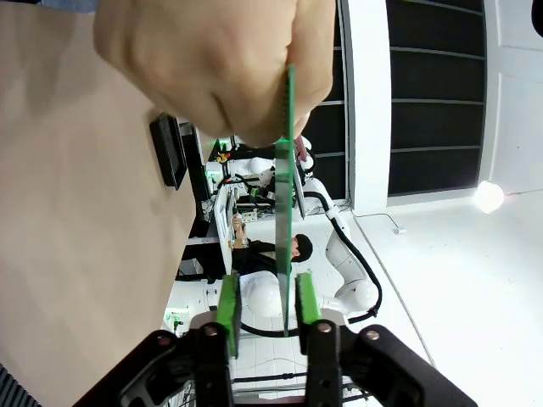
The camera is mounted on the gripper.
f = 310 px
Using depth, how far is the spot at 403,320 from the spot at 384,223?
204 cm
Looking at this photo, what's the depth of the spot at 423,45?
400 cm
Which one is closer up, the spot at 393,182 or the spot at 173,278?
the spot at 173,278
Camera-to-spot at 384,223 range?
479 cm
